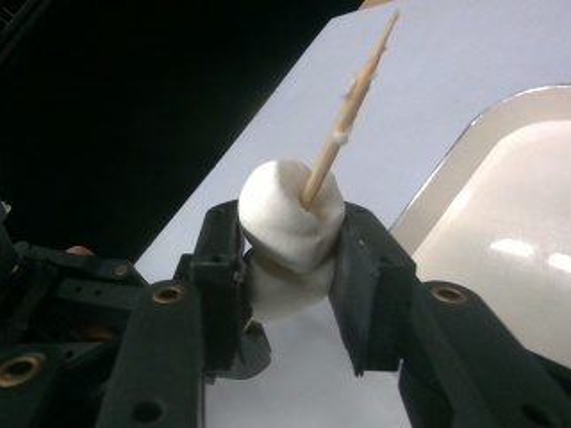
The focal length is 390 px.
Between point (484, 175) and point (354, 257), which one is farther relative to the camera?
point (484, 175)

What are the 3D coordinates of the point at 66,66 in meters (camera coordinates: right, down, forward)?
(-0.514, -0.347, 0.862)

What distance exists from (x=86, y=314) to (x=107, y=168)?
89.7cm

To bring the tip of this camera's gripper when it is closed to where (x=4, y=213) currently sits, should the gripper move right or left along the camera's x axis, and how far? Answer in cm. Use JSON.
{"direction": "left", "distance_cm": 11.3}

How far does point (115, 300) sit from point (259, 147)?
1.030ft

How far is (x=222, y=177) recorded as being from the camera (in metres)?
0.46

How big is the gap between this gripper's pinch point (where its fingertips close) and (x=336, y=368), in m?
0.12

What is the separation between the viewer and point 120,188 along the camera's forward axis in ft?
3.21

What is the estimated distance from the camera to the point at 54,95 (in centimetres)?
86.5

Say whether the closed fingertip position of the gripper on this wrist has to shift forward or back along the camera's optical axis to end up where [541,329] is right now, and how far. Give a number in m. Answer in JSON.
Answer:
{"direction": "forward", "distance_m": 0.047}

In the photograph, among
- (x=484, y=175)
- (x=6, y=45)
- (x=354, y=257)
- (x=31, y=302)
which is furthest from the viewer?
(x=6, y=45)

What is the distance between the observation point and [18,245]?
0.16 m

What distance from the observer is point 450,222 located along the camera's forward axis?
214mm

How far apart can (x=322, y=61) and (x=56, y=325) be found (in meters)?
0.41

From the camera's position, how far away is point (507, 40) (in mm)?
273

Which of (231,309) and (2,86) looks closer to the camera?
(231,309)

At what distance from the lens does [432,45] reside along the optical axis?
12.88 inches

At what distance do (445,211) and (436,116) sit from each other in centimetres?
8.5

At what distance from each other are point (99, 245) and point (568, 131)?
1.03 meters

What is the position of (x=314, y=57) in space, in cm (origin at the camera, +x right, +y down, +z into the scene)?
(3.5, -19.4, 48.6)

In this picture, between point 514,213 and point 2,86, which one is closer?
point 514,213

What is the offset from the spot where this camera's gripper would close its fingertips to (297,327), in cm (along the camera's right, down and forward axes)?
(0.9, 6.4, 13.0)

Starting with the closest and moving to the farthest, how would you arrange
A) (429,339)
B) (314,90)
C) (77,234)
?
(429,339), (314,90), (77,234)

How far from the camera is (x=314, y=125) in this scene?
381 millimetres

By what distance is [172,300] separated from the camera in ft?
0.21

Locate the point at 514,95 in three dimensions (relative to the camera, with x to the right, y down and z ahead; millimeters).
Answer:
(118, -62, 212)

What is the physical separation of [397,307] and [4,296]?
14.6cm
